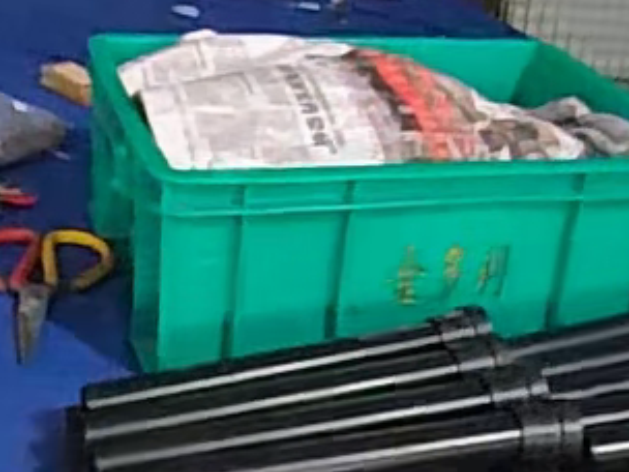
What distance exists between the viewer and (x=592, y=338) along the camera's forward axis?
2.353 feet

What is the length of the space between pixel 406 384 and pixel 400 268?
0.108m

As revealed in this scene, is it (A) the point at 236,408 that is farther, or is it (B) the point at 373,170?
(B) the point at 373,170

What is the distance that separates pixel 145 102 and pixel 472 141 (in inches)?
8.51

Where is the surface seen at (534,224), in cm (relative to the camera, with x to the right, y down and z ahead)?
(14.1, -0.7, 73.8)

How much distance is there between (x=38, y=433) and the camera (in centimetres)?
66.3

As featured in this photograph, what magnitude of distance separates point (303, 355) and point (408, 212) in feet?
0.372

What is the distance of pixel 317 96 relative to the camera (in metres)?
0.775

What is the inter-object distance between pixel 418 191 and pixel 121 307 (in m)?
0.222

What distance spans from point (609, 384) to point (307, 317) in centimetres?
19.0

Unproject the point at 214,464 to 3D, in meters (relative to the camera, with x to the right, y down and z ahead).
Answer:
(-0.050, 0.114, 0.584)

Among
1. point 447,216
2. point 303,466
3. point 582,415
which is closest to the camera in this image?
point 303,466

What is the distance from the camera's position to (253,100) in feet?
2.477

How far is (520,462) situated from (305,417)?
115mm

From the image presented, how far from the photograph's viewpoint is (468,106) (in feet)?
2.724

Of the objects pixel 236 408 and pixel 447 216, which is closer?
pixel 236 408

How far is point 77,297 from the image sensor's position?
785 millimetres

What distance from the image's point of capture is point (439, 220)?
71.6 cm

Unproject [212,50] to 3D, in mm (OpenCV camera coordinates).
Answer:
(-77, -139, 870)

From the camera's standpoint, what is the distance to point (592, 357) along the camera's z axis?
699 mm

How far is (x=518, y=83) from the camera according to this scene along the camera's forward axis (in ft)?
3.173

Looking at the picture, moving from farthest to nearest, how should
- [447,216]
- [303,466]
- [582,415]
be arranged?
[447,216] > [582,415] > [303,466]

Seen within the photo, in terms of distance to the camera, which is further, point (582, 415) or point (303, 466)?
point (582, 415)
